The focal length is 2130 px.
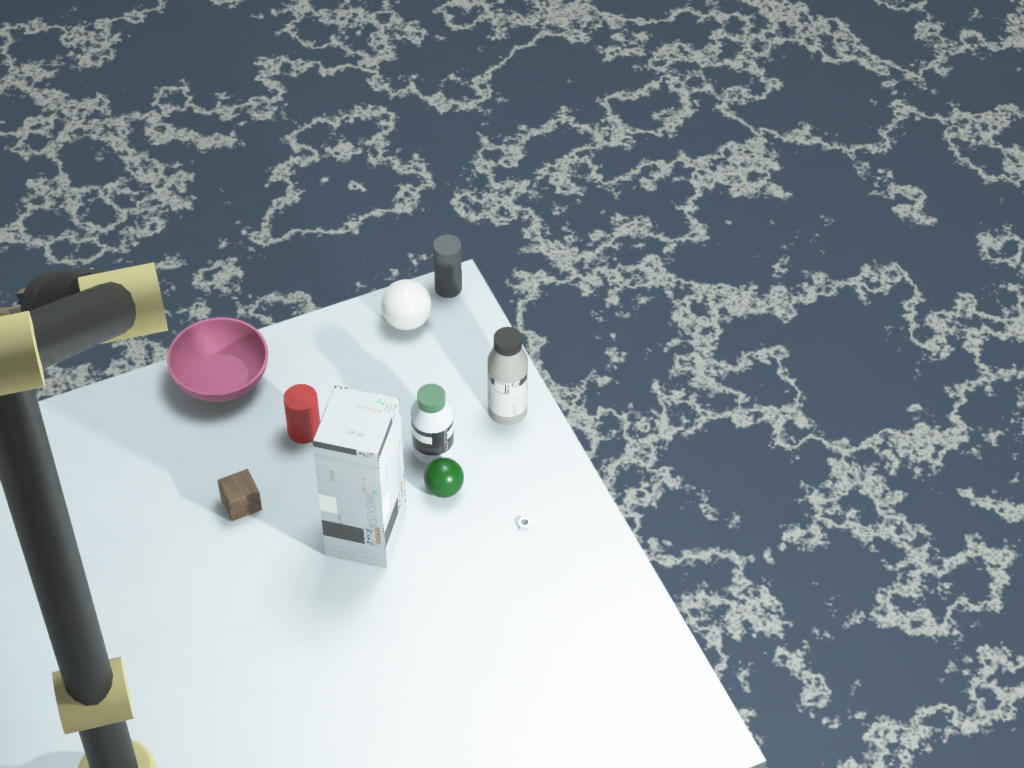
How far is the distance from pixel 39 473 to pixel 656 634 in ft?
2.479

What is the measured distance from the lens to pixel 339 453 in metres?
2.057

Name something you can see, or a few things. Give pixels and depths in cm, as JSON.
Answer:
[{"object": "box", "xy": [360, 476], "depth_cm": 207.8}]

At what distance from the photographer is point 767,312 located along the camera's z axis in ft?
11.558

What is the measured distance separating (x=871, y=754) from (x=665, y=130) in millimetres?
1274

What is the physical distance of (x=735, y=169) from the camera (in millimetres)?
3730

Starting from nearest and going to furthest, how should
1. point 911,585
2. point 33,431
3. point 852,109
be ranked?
1. point 33,431
2. point 911,585
3. point 852,109

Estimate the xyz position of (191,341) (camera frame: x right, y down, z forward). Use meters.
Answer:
(-0.356, -0.047, 2.359)

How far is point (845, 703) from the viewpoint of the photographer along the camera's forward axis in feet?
10.032

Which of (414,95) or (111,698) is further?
(414,95)

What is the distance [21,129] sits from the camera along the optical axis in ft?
12.428

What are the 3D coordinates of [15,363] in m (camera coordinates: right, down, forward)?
(-0.353, -0.015, 1.510)

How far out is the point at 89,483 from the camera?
226.3 centimetres

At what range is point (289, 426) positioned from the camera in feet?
7.490

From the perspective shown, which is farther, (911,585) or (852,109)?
(852,109)

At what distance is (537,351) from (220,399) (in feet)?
4.016

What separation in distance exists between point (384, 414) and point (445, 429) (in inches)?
7.01

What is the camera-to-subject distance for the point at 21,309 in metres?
1.846
